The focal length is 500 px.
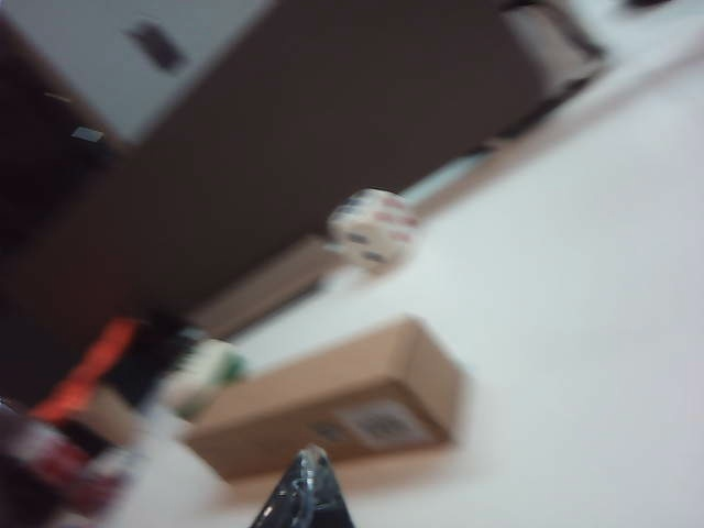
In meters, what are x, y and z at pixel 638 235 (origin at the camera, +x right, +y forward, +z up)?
(0.215, 0.387, 0.020)

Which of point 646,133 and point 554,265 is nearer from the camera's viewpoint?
point 554,265

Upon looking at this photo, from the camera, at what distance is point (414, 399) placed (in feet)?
1.106

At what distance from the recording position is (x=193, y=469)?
0.577 m

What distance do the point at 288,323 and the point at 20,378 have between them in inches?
30.46

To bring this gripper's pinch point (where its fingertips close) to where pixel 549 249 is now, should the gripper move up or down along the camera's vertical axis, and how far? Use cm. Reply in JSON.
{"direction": "up", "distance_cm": 4.9}

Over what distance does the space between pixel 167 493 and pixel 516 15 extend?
744 mm

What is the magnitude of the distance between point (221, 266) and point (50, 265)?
0.374 metres

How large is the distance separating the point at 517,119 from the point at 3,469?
0.942m

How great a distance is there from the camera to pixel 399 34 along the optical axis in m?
0.657

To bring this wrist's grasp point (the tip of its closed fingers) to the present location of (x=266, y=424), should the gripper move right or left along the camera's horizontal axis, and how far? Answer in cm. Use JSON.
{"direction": "left", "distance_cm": 6.8}

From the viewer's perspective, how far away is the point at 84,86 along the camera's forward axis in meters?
1.929

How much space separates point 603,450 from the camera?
26.8 centimetres

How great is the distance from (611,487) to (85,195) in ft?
3.044

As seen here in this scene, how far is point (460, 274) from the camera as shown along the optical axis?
521 millimetres

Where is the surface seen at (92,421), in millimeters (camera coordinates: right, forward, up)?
(-423, 802, -254)

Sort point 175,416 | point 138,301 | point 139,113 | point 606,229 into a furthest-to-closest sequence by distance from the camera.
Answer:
point 139,113 > point 138,301 > point 175,416 > point 606,229

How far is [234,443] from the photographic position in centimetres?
45.8

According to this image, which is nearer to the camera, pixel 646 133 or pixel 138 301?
pixel 646 133

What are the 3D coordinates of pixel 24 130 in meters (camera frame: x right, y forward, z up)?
(-1.513, 2.275, 0.600)

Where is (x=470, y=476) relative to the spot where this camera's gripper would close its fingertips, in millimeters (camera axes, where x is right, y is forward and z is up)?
(78, 216, -96)

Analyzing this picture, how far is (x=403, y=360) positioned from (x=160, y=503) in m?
0.389

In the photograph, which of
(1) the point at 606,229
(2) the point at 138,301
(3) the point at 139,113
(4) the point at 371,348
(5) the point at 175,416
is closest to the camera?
(4) the point at 371,348

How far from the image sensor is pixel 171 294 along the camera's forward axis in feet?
3.326

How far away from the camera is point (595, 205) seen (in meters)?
0.459

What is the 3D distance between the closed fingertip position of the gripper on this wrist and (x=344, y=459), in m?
0.333

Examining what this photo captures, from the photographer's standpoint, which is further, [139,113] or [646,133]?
[139,113]
